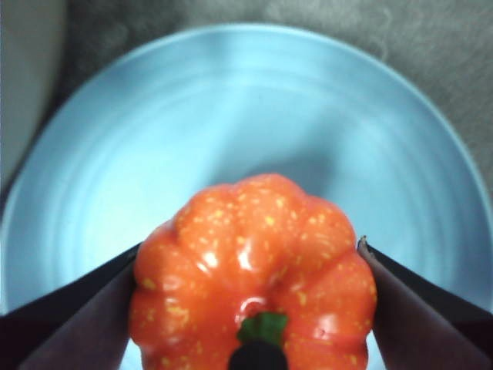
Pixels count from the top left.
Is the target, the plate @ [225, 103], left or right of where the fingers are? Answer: Left.
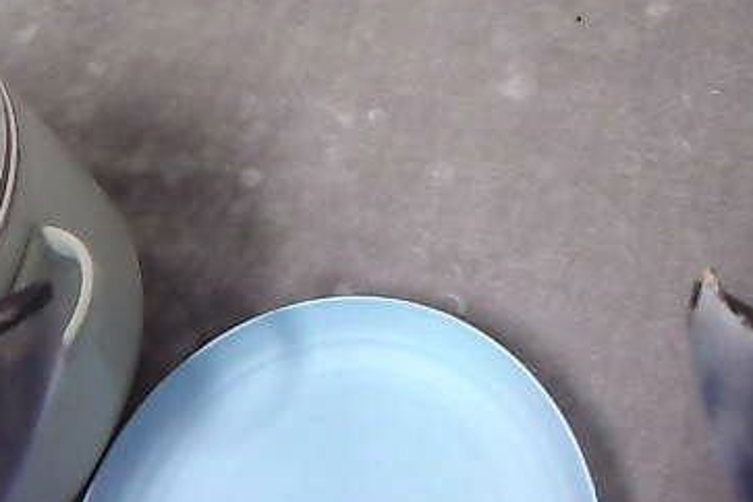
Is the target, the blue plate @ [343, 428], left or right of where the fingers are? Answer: Left.
